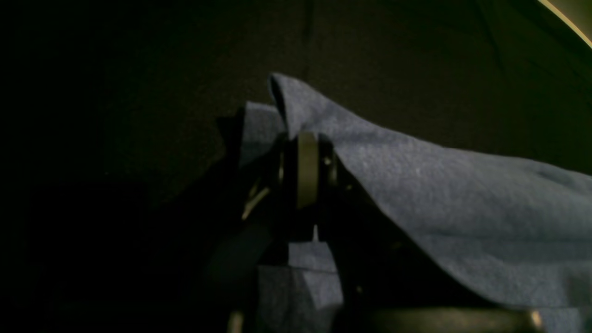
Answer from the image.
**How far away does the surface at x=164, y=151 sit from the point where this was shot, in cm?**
approximately 12.3 centimeters

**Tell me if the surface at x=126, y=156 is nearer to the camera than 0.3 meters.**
yes

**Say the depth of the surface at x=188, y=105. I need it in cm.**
approximately 13.7 centimeters

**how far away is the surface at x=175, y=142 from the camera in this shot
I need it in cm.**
approximately 12.6 centimeters

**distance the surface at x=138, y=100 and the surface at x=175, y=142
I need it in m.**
approximately 0.030 meters

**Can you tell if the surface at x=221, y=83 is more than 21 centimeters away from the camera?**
no

